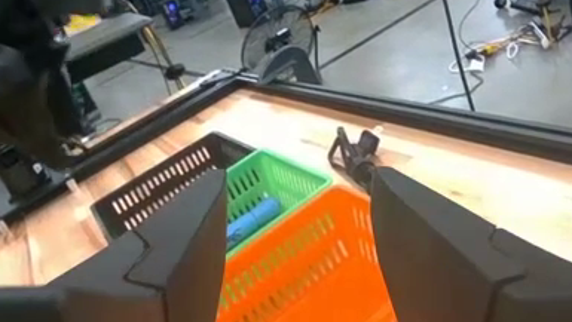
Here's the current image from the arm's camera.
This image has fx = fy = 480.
1. I need the distance from the fingertips to the orange bin located at x=306, y=318.
(A) 0.240 m
(B) 0.119 m
A
